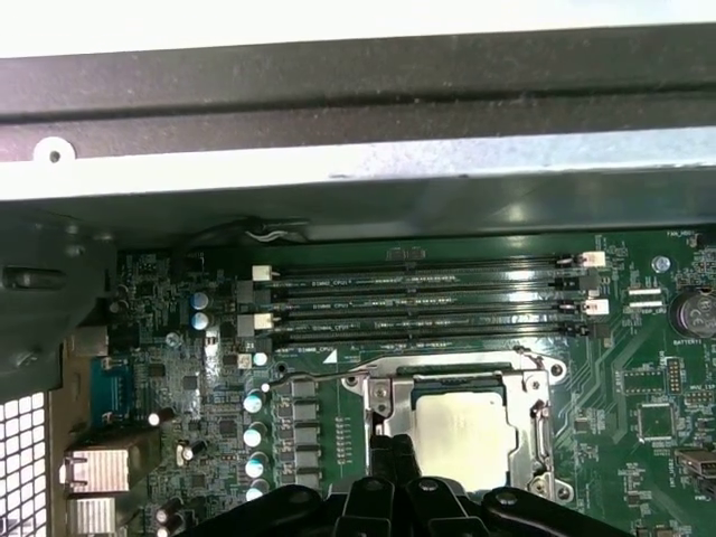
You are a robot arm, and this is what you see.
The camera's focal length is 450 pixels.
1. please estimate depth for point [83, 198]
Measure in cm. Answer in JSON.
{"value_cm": 6.0}
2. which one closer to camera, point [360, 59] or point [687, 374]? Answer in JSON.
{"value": "point [360, 59]"}
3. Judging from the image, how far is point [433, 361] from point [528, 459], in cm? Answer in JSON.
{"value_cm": 5.9}
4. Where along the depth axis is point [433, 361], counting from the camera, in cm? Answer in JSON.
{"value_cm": 20.2}
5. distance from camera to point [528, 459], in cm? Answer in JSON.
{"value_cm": 19.5}
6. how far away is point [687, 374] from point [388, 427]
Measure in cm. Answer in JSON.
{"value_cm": 14.1}
